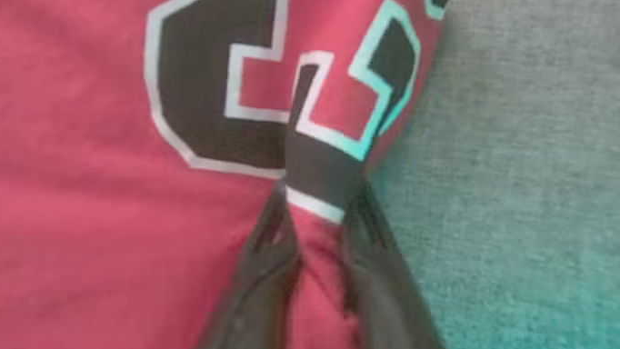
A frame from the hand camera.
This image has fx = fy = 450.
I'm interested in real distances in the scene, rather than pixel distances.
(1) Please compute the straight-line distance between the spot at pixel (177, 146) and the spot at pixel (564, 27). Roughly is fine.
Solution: About 94 mm.
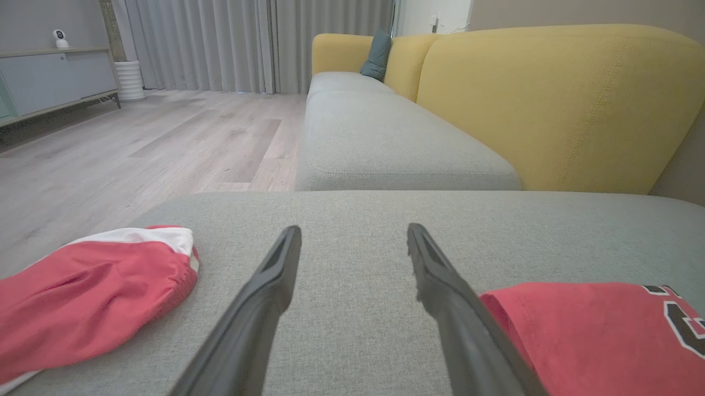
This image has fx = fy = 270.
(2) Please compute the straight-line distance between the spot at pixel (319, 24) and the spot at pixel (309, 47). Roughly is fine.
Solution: About 275 mm.
